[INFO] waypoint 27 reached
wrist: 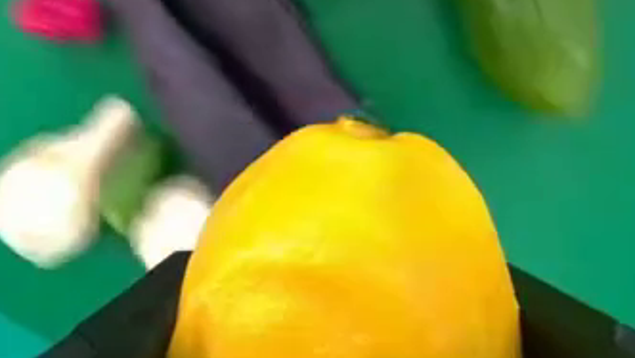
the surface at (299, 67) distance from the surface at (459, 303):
15cm
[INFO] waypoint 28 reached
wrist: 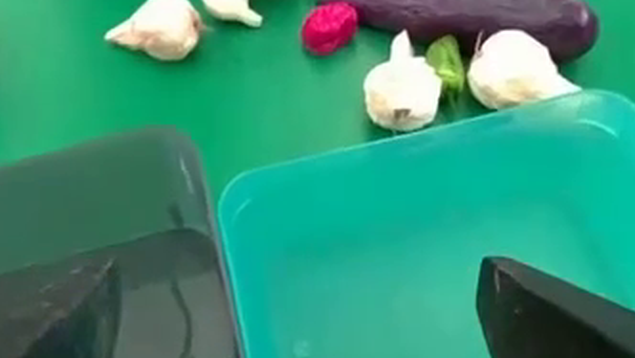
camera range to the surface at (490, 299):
10cm
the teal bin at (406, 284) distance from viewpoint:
31cm
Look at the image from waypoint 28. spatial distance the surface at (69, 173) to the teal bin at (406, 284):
17cm
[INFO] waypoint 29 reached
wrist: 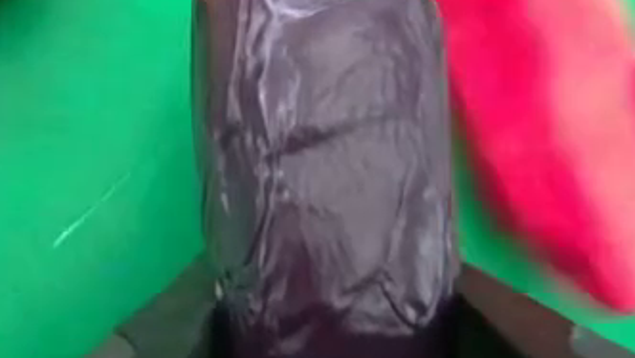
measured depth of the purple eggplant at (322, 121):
8cm
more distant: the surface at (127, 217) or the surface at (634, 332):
the surface at (634, 332)
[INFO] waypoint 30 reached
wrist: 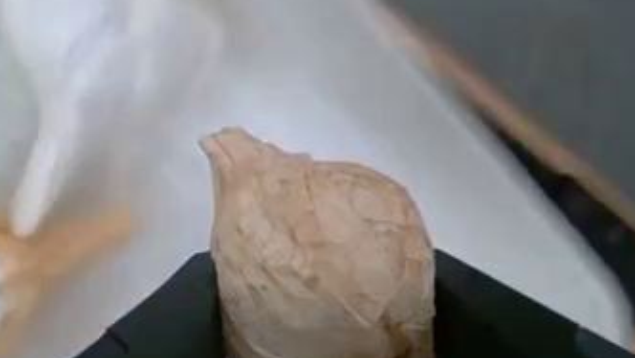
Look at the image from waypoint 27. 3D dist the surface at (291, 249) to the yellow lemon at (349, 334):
1cm
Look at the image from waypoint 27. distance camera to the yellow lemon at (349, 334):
7cm
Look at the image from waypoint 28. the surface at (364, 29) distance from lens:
40cm
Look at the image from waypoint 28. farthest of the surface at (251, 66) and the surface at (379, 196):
the surface at (251, 66)
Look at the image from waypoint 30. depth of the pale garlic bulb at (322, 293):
8cm
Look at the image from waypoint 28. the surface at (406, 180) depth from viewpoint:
31cm
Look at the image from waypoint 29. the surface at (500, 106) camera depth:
15cm
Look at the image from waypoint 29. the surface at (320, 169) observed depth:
8cm
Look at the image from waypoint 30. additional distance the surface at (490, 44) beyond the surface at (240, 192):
137cm
